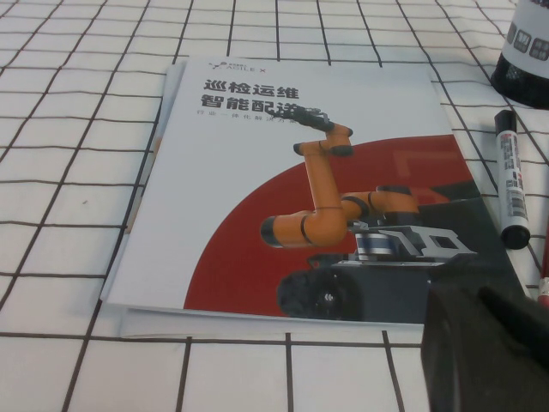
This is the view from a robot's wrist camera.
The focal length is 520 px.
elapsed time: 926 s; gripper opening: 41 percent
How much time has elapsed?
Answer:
926 s
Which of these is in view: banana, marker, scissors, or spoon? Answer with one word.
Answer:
Marker
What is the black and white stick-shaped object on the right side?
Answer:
It is a marker pen.
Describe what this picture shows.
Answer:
A stack of printed brochures with an orange robot arm on the cover lies on a white surface with a black grid, with a marker and other items at the right edge.
Can you see whether the spot at (257, 172) or the spot at (19, 98) is farther from the camera?
Answer:
the spot at (19, 98)
